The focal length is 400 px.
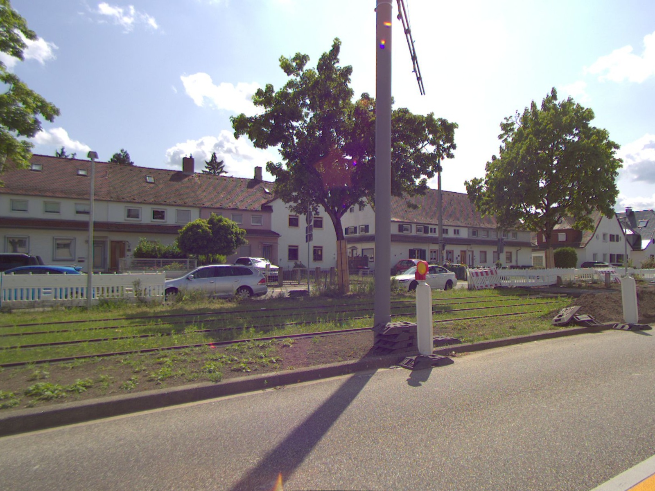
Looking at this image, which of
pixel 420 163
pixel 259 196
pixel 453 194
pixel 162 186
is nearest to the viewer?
pixel 420 163

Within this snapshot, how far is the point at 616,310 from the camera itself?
34.5 feet

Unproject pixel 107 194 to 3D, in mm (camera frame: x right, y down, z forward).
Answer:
(-15741, -3492, 29030)

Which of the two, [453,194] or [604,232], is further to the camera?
[604,232]

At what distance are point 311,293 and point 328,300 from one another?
3.20 m

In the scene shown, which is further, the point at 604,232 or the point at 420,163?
the point at 604,232

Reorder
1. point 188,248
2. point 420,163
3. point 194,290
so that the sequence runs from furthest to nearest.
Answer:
point 188,248
point 420,163
point 194,290

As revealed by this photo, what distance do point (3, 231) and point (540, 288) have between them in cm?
3224

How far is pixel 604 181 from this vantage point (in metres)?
25.5

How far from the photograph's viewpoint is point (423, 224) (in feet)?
147

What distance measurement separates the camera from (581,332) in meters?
8.50

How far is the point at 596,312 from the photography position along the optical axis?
33.6ft

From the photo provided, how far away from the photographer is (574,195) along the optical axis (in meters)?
24.5

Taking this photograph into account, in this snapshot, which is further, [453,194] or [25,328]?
[453,194]

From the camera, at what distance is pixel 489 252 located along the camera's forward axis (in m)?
50.4

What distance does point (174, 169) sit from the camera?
3537cm

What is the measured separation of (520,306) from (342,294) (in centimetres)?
643

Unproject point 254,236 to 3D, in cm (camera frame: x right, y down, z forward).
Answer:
(-624, -73, 3433)

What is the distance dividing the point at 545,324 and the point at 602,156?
63.2 ft

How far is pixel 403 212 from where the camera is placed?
4434 centimetres

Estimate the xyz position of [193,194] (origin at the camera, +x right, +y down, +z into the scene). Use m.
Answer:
(-10.88, -3.99, 32.98)

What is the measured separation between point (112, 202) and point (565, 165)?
97.6 ft

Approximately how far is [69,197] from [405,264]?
26588 millimetres
